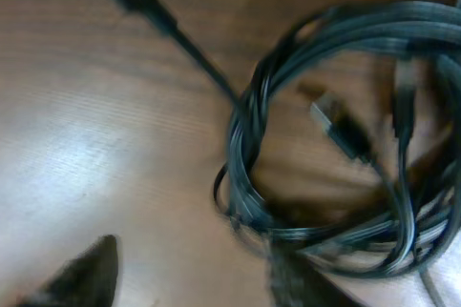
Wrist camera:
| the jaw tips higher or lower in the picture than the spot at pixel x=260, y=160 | lower |
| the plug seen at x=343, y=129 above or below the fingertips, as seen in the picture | above |
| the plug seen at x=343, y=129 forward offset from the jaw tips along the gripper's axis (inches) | 2.3 |
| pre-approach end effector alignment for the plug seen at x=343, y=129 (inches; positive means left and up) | (-2.6, +0.6) |
